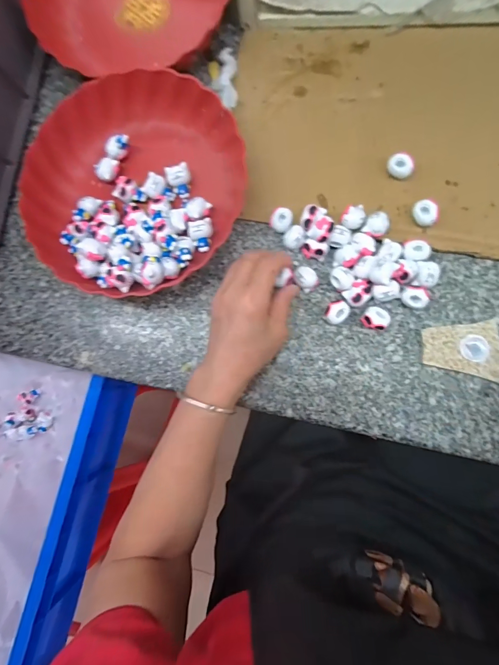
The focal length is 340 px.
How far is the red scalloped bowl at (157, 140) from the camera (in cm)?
37.6
